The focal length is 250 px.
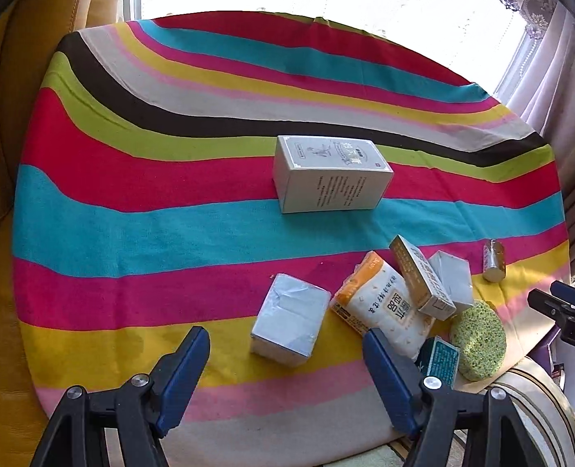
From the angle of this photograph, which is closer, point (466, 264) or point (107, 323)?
point (107, 323)

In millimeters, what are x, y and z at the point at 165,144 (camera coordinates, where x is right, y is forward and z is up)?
(-135, 248, 103)

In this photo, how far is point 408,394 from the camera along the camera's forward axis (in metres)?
0.06

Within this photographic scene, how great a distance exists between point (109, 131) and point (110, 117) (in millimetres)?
17

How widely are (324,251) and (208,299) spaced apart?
0.10 meters

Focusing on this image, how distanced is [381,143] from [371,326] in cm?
28.4

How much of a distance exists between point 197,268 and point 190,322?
0.04m

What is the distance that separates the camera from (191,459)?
99 millimetres

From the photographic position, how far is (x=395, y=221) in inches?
9.57

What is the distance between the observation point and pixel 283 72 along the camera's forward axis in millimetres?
412

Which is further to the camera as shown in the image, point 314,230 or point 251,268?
point 314,230

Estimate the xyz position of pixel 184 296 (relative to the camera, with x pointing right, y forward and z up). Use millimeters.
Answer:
(-74, 165, -44)

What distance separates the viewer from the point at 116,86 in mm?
201

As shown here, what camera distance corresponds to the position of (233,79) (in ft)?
1.16

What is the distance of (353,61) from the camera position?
42.8cm

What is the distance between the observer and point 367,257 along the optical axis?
0.593 ft

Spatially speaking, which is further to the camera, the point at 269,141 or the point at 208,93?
the point at 208,93
